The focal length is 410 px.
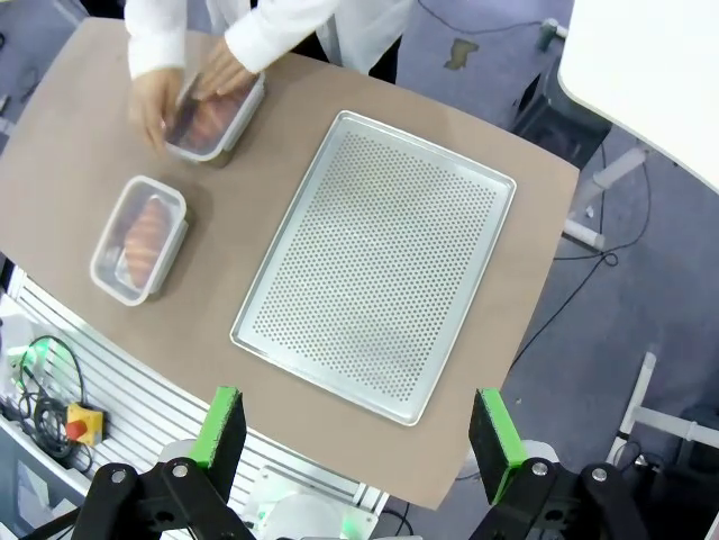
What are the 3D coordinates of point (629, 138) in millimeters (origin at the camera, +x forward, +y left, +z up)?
(1549, -1261, 650)

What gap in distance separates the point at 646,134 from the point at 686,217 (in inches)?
50.94

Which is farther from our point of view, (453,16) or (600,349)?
(453,16)

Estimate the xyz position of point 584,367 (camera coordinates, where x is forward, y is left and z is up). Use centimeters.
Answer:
(143.0, -88.8, -35.6)

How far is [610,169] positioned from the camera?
94.8cm

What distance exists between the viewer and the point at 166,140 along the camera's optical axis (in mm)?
607

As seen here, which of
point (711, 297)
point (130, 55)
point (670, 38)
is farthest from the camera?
point (711, 297)

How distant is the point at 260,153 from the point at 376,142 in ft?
0.63

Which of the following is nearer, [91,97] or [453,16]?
[91,97]

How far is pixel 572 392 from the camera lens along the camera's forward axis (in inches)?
56.00

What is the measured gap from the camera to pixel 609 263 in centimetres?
146.8

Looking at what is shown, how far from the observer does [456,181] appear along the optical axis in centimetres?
61.2

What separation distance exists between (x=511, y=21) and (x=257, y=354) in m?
1.94

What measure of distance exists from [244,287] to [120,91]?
505 mm

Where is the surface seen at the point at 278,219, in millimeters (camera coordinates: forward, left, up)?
(621, 128, 89)

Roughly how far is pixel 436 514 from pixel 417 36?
205.5 centimetres

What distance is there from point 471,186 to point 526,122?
0.86 metres

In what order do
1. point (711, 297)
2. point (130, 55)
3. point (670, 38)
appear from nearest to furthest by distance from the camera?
point (130, 55) < point (670, 38) < point (711, 297)

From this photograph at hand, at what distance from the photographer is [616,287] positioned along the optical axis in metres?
1.46

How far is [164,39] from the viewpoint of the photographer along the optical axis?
1.628 feet

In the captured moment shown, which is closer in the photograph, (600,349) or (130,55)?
(130,55)

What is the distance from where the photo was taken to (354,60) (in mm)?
727

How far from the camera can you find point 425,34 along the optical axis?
164.8cm
